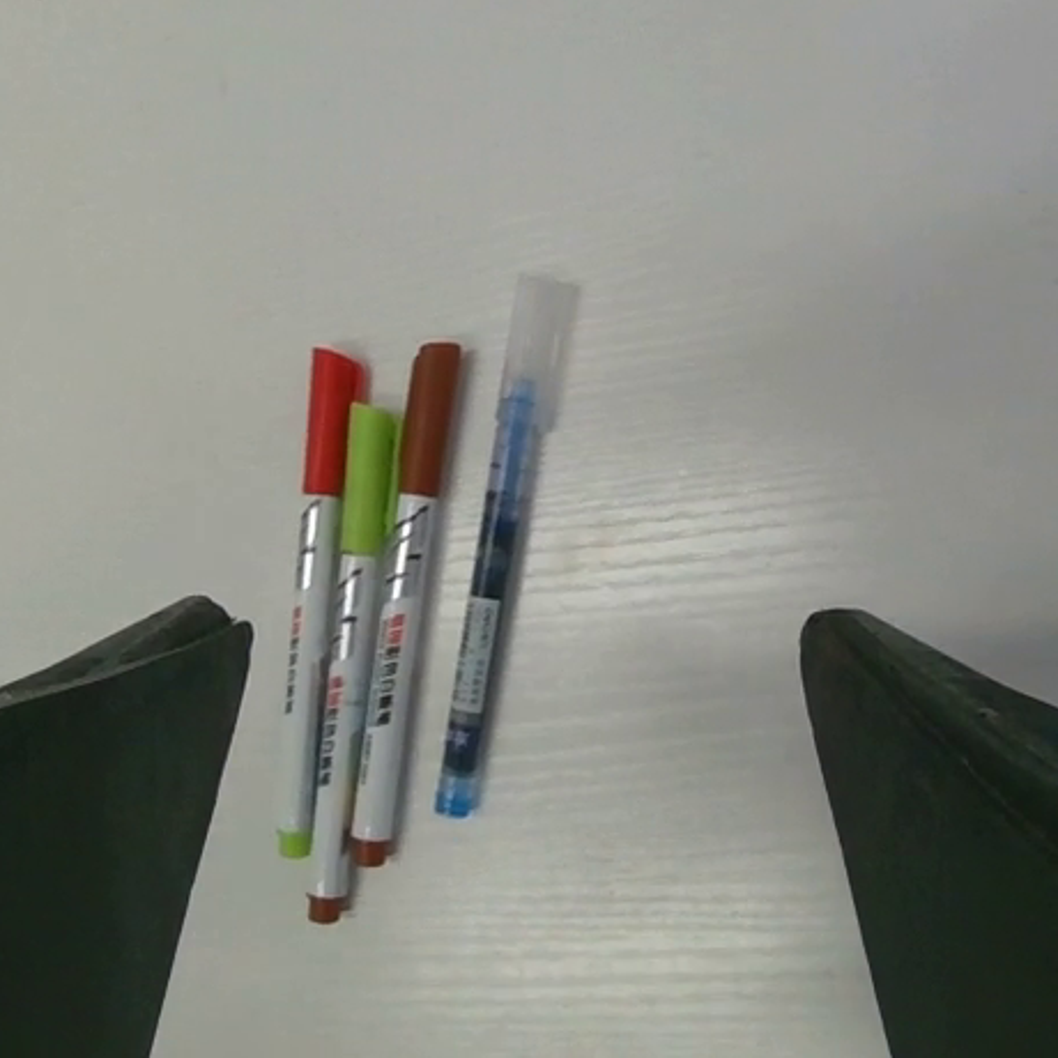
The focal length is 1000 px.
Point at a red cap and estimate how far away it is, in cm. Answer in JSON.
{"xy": [339, 369], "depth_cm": 27.9}
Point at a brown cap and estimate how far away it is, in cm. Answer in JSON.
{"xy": [440, 357], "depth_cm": 26.8}
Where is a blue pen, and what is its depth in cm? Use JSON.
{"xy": [541, 311], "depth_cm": 26.6}
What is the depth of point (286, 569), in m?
0.289
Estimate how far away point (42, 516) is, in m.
0.321
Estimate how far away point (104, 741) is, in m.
0.100
